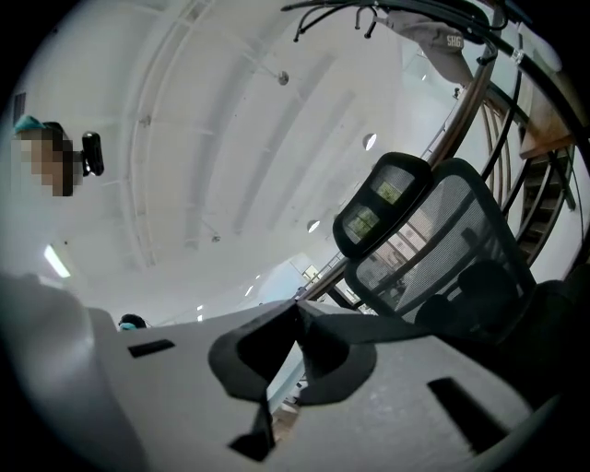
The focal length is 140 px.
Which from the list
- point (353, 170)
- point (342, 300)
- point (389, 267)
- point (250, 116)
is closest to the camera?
point (389, 267)

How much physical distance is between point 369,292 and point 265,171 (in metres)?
3.365

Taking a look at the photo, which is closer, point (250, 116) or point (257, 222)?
point (250, 116)

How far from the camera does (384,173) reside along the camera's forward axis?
35.1 cm

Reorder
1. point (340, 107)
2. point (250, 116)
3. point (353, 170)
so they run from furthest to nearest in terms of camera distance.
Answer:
point (353, 170), point (340, 107), point (250, 116)

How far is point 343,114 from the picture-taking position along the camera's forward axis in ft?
10.092

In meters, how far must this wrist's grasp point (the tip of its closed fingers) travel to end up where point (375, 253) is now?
0.393

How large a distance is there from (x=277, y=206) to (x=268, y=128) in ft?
7.315

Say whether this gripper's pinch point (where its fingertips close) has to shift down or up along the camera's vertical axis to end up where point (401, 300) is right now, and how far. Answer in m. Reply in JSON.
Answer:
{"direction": "down", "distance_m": 0.159}

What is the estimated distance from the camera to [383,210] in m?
0.372

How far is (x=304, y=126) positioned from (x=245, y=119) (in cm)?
153.9

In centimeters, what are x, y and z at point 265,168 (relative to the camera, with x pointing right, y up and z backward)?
(-75.4, 150.9, -308.8)

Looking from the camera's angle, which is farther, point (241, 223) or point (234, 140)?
point (241, 223)

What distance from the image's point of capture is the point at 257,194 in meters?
3.437

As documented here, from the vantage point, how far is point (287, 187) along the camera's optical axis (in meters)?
3.959

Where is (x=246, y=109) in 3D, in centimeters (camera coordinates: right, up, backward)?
(-87.1, 212.8, -186.7)

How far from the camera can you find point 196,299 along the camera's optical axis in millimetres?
3881

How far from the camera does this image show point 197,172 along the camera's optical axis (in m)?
2.051

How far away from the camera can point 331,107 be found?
2.791m

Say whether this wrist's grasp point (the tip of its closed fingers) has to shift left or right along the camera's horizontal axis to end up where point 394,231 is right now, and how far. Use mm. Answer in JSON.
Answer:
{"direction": "right", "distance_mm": 294}

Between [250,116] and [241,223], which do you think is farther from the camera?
[241,223]

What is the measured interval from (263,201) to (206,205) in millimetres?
1524

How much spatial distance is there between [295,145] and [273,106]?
3.751 feet

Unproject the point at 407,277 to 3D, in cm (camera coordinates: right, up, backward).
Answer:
(32.5, -13.3, -33.2)

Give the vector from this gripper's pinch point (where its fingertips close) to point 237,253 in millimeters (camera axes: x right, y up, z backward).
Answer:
(-1902, -667, -4122)

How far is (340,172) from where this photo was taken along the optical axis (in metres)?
4.678

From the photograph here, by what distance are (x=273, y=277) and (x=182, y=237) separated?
4.580 metres
